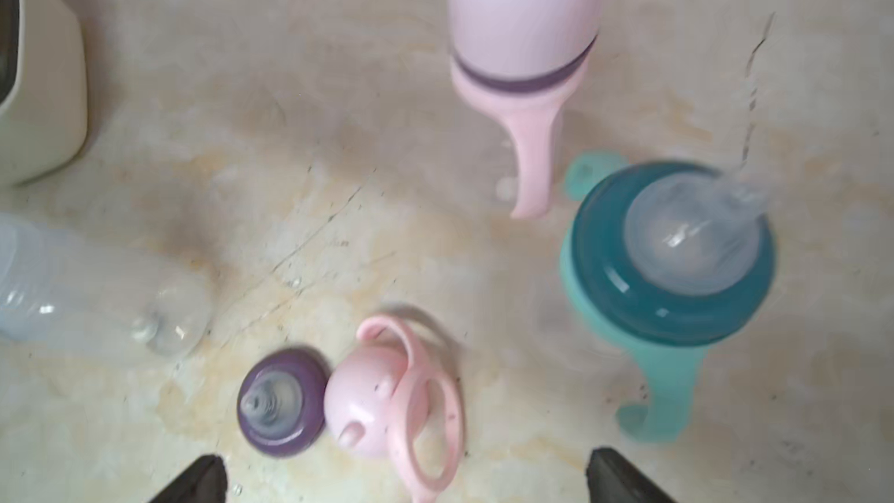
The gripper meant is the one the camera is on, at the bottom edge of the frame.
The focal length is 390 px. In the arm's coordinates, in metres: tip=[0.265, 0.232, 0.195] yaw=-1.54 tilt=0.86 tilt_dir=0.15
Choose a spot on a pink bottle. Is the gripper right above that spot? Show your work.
Pink bottle: pixel (377, 392)
Going straight down, the gripper lands at: (441, 455)
Offset right in the image ≈ -0.034 m
Offset up in the image ≈ 0.033 m
Image right, in the arm's axes = (cos(yaw), sin(yaw)) = (cos(-1.54), sin(-1.54)) = (0.031, -1.000)
Image up, in the arm's axes = (-sin(yaw), cos(yaw)) = (1.000, 0.031)
Move = offset right × image right + offset up × image up = -0.034 × (0.031, -1.000) + 0.033 × (1.000, 0.031) = (0.032, 0.035) m
Target = tip + move = (0.265, 0.232) + (0.032, 0.035) = (0.297, 0.267) m
Length of the move = √(0.032² + 0.035²) = 0.047 m
Lined up (within 0.02 m)? 0.047 ≥ 0.02, so no
